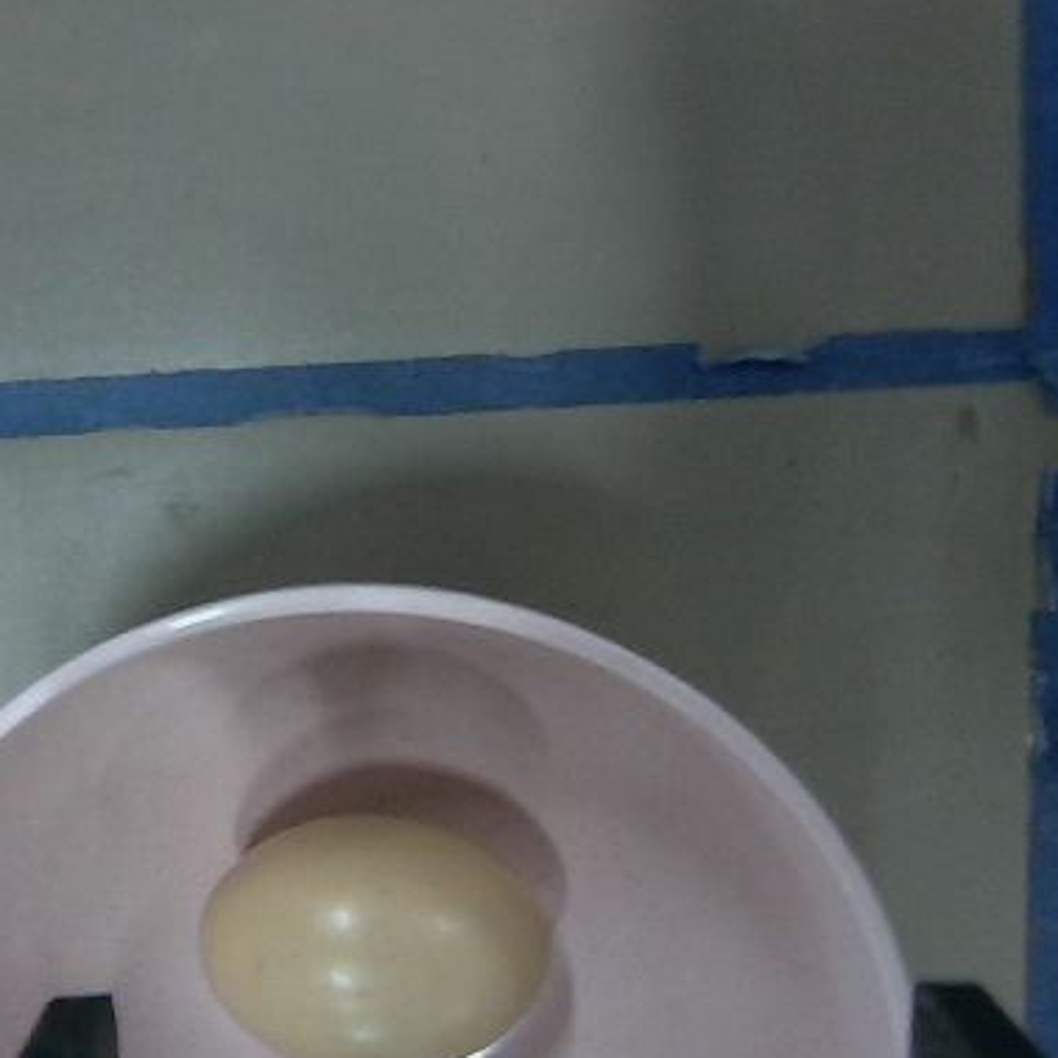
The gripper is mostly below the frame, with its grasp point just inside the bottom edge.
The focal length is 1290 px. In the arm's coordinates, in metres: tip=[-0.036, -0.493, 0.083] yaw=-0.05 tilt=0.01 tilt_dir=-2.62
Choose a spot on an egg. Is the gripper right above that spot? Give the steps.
Egg: pixel (372, 947)
Spot straight below the gripper: (485, 879)
Error right in the picture ≈ -0.019 m
Error up in the picture ≈ -0.009 m
Picture right, in the arm's axes = (cos(yaw), sin(yaw)) = (cos(-0.05), sin(-0.05)) = (0.999, -0.050)
Picture up, in the arm's axes = (-sin(yaw), cos(yaw)) = (0.050, 0.999)
Move = error right * picture right + error up * picture up = -0.019 * (0.999, -0.050) + (-0.009) * (0.050, 0.999) = (-0.019, -0.008) m
Goal = tip + move = (-0.036, -0.493) + (-0.019, -0.008) = (-0.055, -0.501) m
Length of the move = sqrt((-0.019)^2 + (-0.008)^2) = 0.021 m
Lined up (within 0.02 m)? 0.021 >= 0.02, so no
